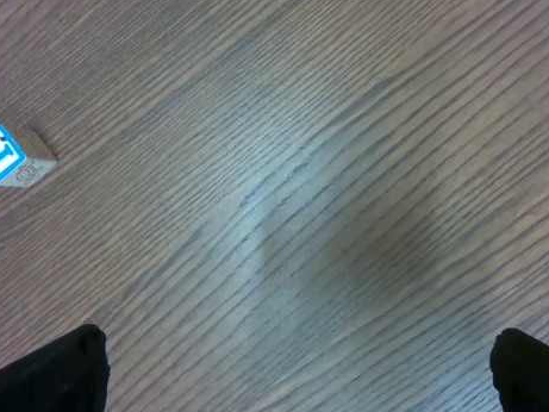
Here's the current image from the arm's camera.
[request] Please report the distance between the lens and the point at (214, 110). Report lengths in centimetres.
[reply] 27.5 centimetres
[request] Depth to the point at (81, 273), please. Report lengths in centimetres.
[reply] 29.3 centimetres
[request] Please give distance of the point at (138, 189) from the point at (365, 372). Report lengths in centimetres.
[reply] 20.5 centimetres
[request] How far off is the point at (242, 359) from whoever took this picture? Report lengths in centimetres.
[reply] 27.7 centimetres
[request] Of the point at (138, 189) and the point at (519, 244), which is a longer way from the camera?
[reply] the point at (138, 189)
[request] The point at (323, 107) — depth? Report lengths in centimetres.
[reply] 26.4 centimetres
[request] Depth reading at the point at (365, 372)? Report lengths in centimetres.
[reply] 26.4 centimetres
